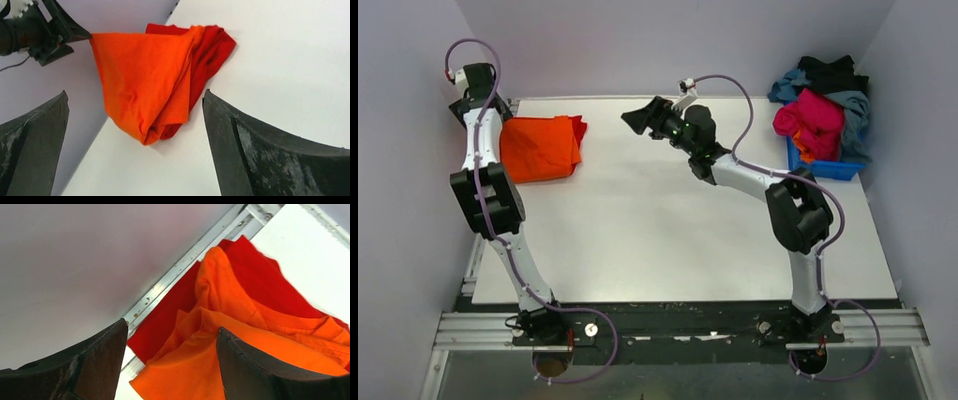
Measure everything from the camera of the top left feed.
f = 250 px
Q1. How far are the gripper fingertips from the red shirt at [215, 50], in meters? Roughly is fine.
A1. 0.31 m

